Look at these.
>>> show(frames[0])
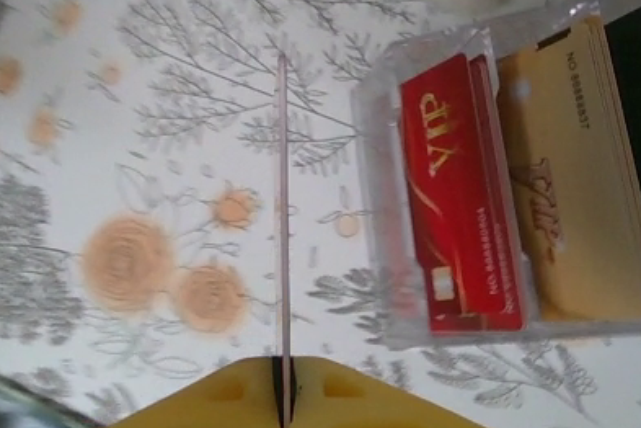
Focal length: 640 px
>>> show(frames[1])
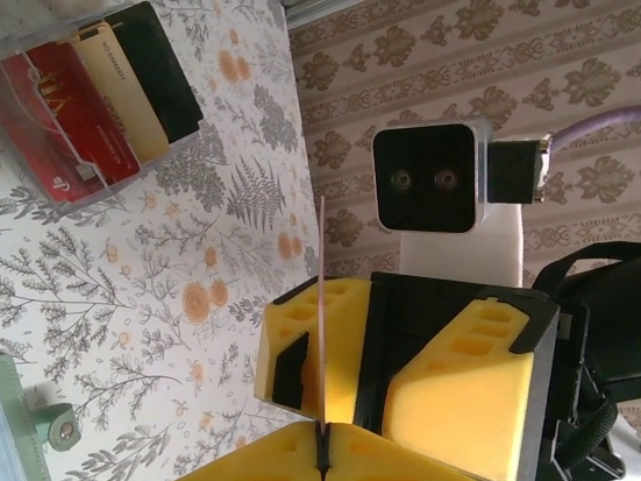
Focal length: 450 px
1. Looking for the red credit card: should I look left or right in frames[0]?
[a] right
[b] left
[a]
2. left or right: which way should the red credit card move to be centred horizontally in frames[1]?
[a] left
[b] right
[b]
